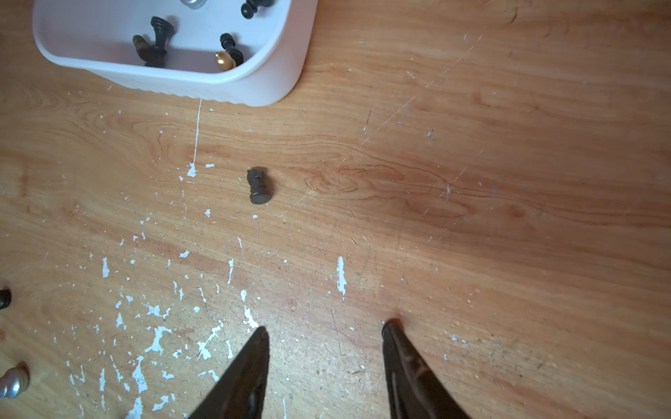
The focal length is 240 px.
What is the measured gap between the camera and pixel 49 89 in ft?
0.964

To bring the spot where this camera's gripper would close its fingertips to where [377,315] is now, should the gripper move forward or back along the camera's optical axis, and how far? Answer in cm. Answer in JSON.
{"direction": "forward", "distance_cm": 9.0}

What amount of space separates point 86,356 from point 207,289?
0.163 m

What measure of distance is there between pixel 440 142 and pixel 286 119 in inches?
5.26

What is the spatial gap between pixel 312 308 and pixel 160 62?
0.901 ft

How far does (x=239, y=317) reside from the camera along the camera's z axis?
8.34 inches

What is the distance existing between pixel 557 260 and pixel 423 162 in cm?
10.9

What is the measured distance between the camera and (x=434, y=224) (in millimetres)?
181

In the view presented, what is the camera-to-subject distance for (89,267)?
10.10 inches

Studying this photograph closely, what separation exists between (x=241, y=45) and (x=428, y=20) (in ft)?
0.562

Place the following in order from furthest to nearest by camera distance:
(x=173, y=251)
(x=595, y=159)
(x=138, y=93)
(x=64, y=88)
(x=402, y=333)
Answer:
1. (x=64, y=88)
2. (x=138, y=93)
3. (x=173, y=251)
4. (x=595, y=159)
5. (x=402, y=333)

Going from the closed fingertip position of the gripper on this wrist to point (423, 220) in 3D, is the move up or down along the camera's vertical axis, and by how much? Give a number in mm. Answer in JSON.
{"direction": "up", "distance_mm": 39}

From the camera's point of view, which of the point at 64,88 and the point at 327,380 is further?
the point at 64,88

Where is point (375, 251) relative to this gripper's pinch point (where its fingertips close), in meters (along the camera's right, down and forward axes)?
(0.037, -0.015, 0.094)

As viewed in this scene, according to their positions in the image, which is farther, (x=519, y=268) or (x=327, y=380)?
(x=327, y=380)

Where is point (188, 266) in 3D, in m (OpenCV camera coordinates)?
(-0.135, 0.056, 0.228)

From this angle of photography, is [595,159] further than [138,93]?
No

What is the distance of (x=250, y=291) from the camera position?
21.2 centimetres

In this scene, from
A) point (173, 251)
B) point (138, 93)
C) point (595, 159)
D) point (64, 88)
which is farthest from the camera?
point (64, 88)

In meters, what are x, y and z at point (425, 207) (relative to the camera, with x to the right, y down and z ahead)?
(0.076, 0.002, 0.183)

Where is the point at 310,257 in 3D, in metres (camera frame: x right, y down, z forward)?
(-0.015, 0.042, 0.201)

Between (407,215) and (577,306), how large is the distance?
121mm

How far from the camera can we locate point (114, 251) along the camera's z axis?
25.0 centimetres

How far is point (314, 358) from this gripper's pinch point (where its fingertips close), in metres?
0.120

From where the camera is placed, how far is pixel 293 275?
0.203 metres

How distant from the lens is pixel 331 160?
0.203 m

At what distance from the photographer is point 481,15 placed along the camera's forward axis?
0.604 ft
